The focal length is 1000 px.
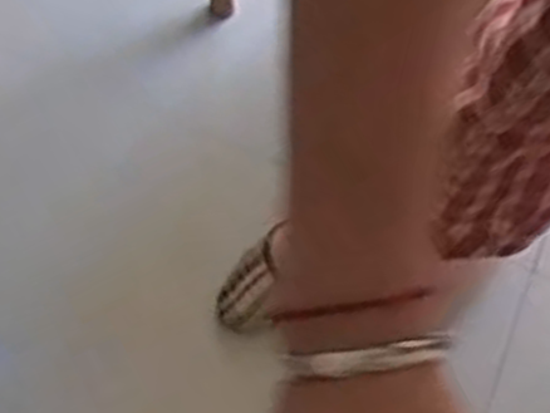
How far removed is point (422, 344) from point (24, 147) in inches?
32.76

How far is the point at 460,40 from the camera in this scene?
324mm

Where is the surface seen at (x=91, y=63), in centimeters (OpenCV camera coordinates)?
(-20.6, -16.1, 111.6)

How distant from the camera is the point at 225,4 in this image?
45.60 inches

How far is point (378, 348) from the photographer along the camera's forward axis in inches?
12.60

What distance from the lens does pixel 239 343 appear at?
103.8 centimetres

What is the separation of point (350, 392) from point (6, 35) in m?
0.848

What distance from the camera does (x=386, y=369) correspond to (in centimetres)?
31.9

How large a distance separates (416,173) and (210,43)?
855 millimetres

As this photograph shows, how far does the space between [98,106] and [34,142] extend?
0.083m

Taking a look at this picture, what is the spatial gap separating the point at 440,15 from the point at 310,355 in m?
0.114

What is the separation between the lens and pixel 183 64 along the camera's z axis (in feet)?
3.752

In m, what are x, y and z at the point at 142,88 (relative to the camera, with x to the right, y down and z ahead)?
(-0.149, -0.133, 1.124)

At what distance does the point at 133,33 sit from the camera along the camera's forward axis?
1131 millimetres

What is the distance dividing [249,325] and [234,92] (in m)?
0.285

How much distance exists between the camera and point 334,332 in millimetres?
321

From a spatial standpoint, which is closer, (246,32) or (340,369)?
(340,369)

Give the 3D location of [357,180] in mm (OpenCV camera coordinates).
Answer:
(26, -8, 326)

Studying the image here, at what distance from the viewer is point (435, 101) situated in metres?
0.326
